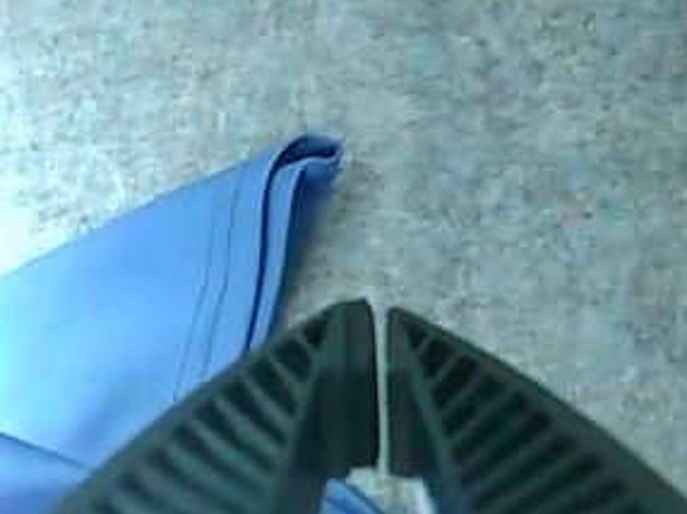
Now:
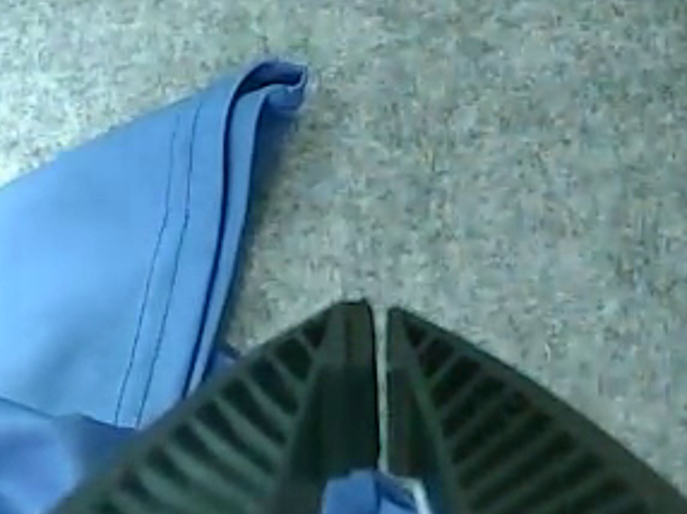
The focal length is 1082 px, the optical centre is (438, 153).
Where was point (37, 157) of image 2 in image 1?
[85, 224]
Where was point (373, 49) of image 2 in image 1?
[405, 125]
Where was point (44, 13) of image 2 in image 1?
[97, 88]
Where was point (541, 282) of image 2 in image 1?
[563, 348]
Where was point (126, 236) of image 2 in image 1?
[167, 299]
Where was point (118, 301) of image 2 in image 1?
[158, 361]
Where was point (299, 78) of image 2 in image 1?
[334, 151]
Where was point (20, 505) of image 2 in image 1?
out of view
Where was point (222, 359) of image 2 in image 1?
hidden
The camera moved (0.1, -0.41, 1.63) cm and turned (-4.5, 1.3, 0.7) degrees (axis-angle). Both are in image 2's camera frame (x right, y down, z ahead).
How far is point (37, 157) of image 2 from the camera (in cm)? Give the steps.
Same point in image 1: (85, 224)
Lens distortion: small
Without the rotation = (85, 224) rotated by (4.5, -1.3, -0.7) degrees = (59, 144)
Parallax in x = 59 - 37 = 22 px
Pixels from centre = 59 - 438 = -379 px
Depth = (focal length * move right - pixels from centre * move ahead) / parallax = (1082 * 0.1 - (-379) * 1.63) / 22 = (108.2 - (-617.77)) / 22 = 725.97 / 22 = 33.0 cm
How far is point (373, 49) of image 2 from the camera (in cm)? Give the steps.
Same point in image 1: (405, 125)
Lens distortion: small
Without the rotation = (405, 125) rotated by (4.5, -1.3, -0.7) degrees = (379, 40)
Parallax in y = 40 - 49 = -9 px, too small to triangulate
Depth: about 31.1 cm
